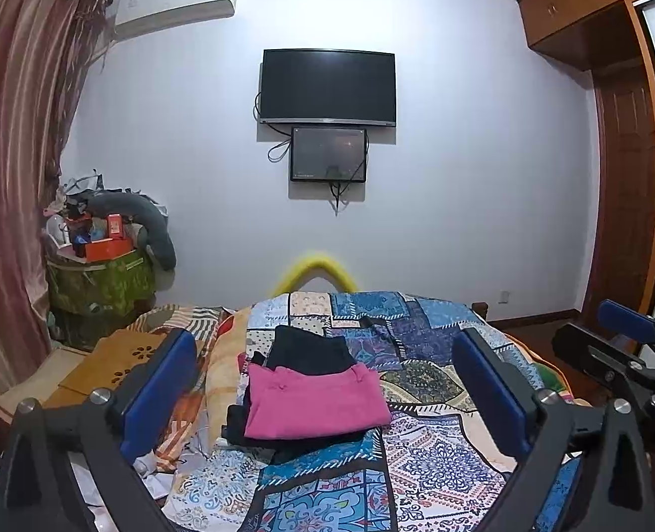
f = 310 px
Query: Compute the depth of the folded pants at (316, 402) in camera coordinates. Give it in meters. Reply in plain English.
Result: Somewhere near 0.52 m.
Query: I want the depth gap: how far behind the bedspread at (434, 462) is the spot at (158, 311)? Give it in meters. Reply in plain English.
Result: 0.73 m.
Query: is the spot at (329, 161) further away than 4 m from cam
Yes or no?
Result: No.
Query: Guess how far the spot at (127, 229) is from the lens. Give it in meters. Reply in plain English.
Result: Maybe 1.38 m.
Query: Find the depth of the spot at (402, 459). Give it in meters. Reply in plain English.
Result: Its depth is about 0.37 m.
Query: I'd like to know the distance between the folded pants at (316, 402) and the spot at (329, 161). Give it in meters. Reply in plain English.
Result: They're about 1.26 m apart.
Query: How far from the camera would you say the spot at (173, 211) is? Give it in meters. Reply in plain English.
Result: I'd estimate 1.60 m.
